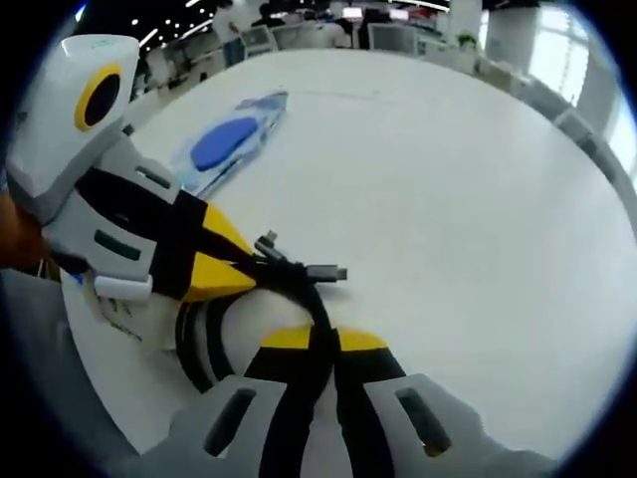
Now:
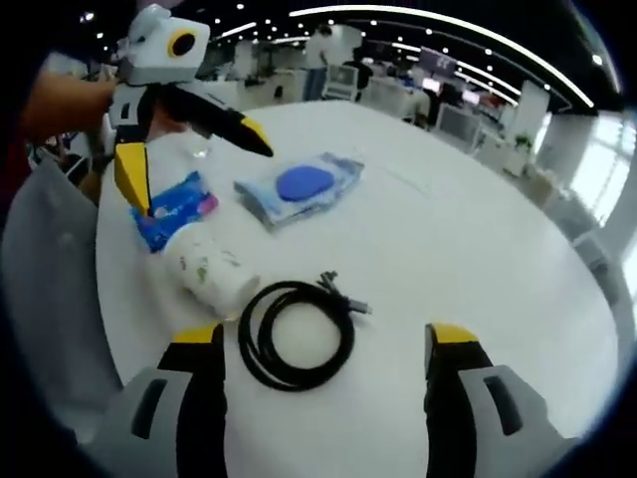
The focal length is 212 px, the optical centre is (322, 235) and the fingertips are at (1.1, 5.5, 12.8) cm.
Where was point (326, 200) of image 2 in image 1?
[251, 147]
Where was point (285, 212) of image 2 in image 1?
[203, 183]
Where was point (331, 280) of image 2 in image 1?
[271, 246]
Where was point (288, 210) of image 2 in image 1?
[206, 179]
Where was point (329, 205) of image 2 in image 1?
[255, 151]
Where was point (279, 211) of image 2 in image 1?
[196, 186]
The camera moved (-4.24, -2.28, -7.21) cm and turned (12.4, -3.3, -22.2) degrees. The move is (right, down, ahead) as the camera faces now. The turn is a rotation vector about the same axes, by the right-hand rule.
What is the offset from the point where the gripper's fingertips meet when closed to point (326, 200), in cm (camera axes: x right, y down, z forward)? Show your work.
Same point in image 1: (251, 147)
Lens distortion: too large to triangulate
Estimated depth ≈ 31.8 cm
Right of the camera = (x − centre x) × depth ÷ focal length = (326 − 322) × 31.8 ÷ 212 = 0.6 cm
Down from the camera = (y − centre y) × depth ÷ focal length = (200 − 235) × 31.8 ÷ 212 = -5.2 cm
Offset = (right, down, depth) − fingertips = (0.6, -5.2, 31.8) − (1.1, 5.5, 12.8) = (-0.5, -10.7, 19.0) cm
Between the fingers? no
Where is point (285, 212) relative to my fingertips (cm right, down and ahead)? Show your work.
Same point in image 1: (203, 183)
Lens distortion: too large to triangulate
Estimated depth ≈ 28.4 cm
Right of the camera = (x − centre x) × depth ÷ focal length = (285 − 322) × 28.4 ÷ 212 = -5.0 cm
Down from the camera = (y − centre y) × depth ÷ focal length = (212 − 235) × 28.4 ÷ 212 = -3.1 cm
Offset = (right, down, depth) − fingertips = (-5.0, -3.1, 28.4) − (1.1, 5.5, 12.8) = (-6.1, -8.6, 15.6) cm
Between the fingers? no
